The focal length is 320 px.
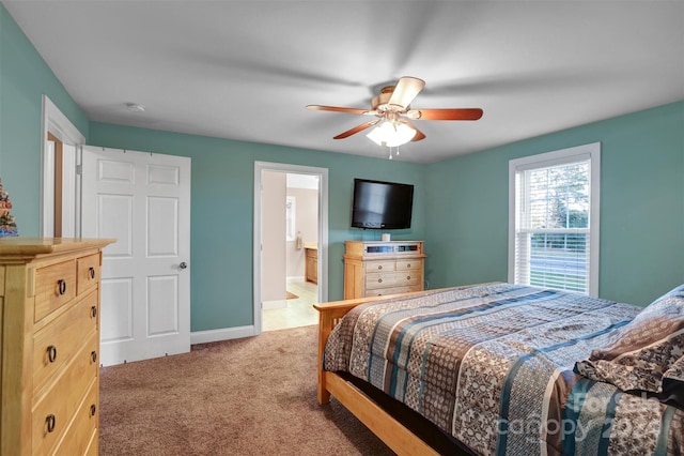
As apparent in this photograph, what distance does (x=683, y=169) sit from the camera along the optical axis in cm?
266

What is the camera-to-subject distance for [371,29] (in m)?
1.75

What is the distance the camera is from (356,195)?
4586mm

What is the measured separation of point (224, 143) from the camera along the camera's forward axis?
151 inches

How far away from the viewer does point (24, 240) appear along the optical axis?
91 centimetres

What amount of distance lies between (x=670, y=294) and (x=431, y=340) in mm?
1252

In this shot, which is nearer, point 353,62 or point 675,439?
point 675,439

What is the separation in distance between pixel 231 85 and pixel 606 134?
345cm

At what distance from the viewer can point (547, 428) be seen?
1104 millimetres

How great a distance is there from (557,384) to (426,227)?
421 cm

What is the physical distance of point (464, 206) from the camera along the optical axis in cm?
464

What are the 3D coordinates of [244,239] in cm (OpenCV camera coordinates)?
(-119, 14, 393)

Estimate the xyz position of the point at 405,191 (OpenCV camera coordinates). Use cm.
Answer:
(98, -57, 500)

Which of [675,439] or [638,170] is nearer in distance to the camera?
[675,439]

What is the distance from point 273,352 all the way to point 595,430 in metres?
2.89

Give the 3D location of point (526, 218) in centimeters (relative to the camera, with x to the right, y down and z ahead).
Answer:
(222, -11, 389)

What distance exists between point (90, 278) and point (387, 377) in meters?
1.46

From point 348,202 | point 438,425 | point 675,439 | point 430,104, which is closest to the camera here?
point 675,439

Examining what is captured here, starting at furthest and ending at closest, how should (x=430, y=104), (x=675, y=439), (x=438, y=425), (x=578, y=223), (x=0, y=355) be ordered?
1. (x=578, y=223)
2. (x=430, y=104)
3. (x=438, y=425)
4. (x=675, y=439)
5. (x=0, y=355)

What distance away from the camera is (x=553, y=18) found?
65.2 inches

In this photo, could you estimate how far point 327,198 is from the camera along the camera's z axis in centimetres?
448

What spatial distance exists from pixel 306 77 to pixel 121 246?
2392mm

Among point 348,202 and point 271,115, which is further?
point 348,202
